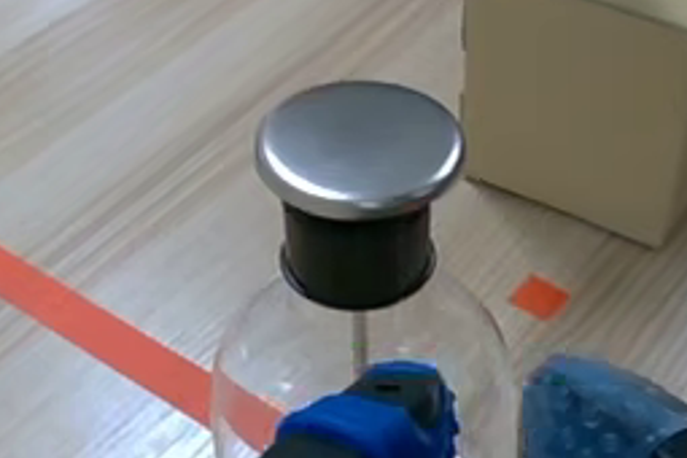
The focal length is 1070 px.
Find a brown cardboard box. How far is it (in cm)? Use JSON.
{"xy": [629, 20], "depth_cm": 37.7}
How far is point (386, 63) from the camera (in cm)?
53.0
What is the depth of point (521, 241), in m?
0.446
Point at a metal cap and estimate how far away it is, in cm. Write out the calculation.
Pixel: (354, 152)
Edges: (257, 150), (462, 150)
Size in pixels = 462 - 257 = 205 px
Physical size ≈ 4.8 cm
Depth = focal length × physical size / size in pixels = 1070 × 4.8 / 205 = 25.1 cm
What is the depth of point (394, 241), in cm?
25.6
